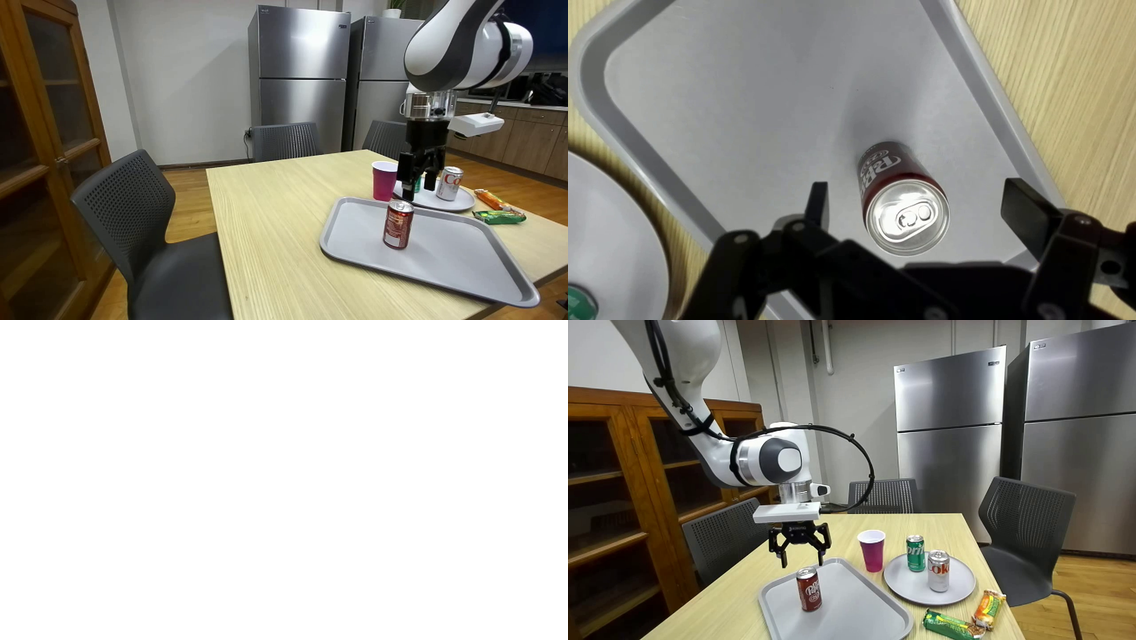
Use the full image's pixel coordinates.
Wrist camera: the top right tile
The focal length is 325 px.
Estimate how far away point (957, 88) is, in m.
0.290
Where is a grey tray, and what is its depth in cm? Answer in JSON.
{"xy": [746, 111], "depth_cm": 29.0}
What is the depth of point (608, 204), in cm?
30.6
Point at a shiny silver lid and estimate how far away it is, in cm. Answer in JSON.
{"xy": [907, 218], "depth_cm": 20.6}
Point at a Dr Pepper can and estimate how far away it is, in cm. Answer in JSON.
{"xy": [904, 198], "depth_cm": 20.4}
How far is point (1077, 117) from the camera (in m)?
0.300
